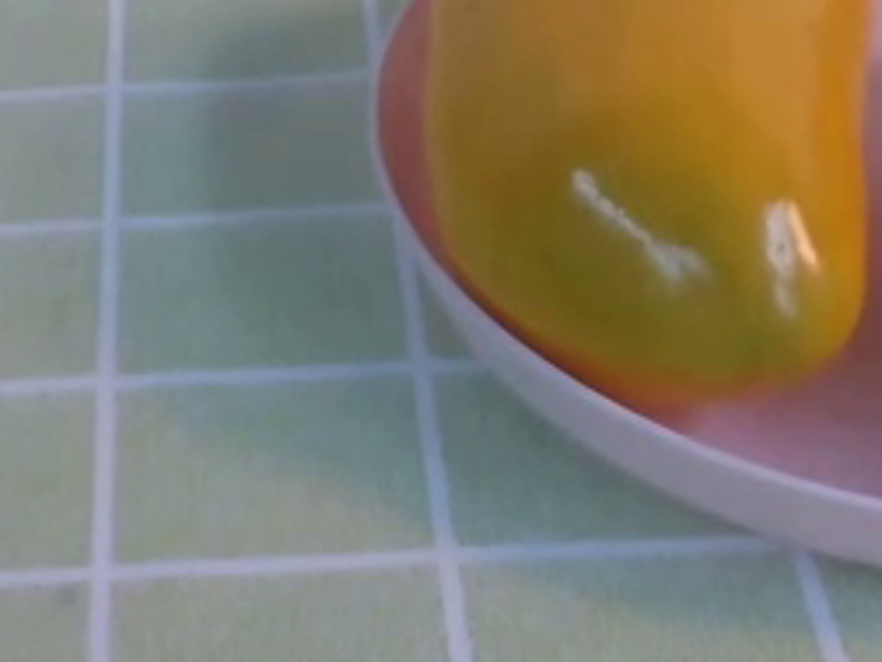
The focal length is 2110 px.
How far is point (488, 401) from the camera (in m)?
0.313
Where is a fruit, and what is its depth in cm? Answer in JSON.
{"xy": [649, 8], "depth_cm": 28.9}
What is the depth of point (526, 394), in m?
0.296
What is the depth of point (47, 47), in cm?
39.1
